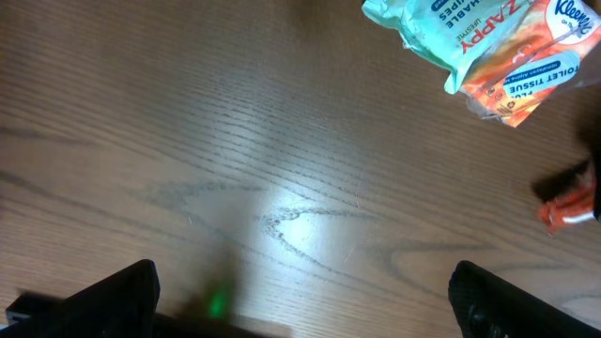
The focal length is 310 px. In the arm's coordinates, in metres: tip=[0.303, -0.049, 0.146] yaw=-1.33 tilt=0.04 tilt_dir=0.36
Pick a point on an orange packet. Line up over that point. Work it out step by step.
Orange packet: pixel (532, 64)
Where the gripper would land: (304, 130)
Offset right in the picture ≈ 0.139 m
Offset up in the picture ≈ 0.055 m
Picture right, in the arm's axes = (cos(yaw), sin(yaw)) = (cos(-1.33), sin(-1.33)) = (0.238, -0.971)
Picture up, in the arm's axes = (-sin(yaw), cos(yaw)) = (0.971, 0.238)
Move = offset right * picture right + offset up * picture up = 0.139 * (0.238, -0.971) + 0.055 * (0.971, 0.238) = (0.086, -0.122) m
Target = tip + move = (0.303, -0.049) + (0.086, -0.122) = (0.389, -0.171) m
Distance to move = sqrt(0.086^2 + (-0.122)^2) = 0.149 m
Lined up to begin with (within 0.02 m)? 0.149 >= 0.02, so no
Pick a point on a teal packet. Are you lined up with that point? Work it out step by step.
Teal packet: pixel (452, 29)
Where the gripper would land: (304, 130)
Offset right in the picture ≈ 0.083 m
Offset up in the picture ≈ 0.073 m
Picture right, in the arm's axes = (cos(yaw), sin(yaw)) = (cos(-1.33), sin(-1.33)) = (0.238, -0.971)
Picture up, in the arm's axes = (-sin(yaw), cos(yaw)) = (0.971, 0.238)
Move = offset right * picture right + offset up * picture up = 0.083 * (0.238, -0.971) + 0.073 * (0.971, 0.238) = (0.091, -0.063) m
Target = tip + move = (0.303, -0.049) + (0.091, -0.063) = (0.394, -0.112) m
Distance to move = sqrt(0.091^2 + (-0.063)^2) = 0.111 m
Lined up (within 0.02 m)? 0.111 >= 0.02, so no
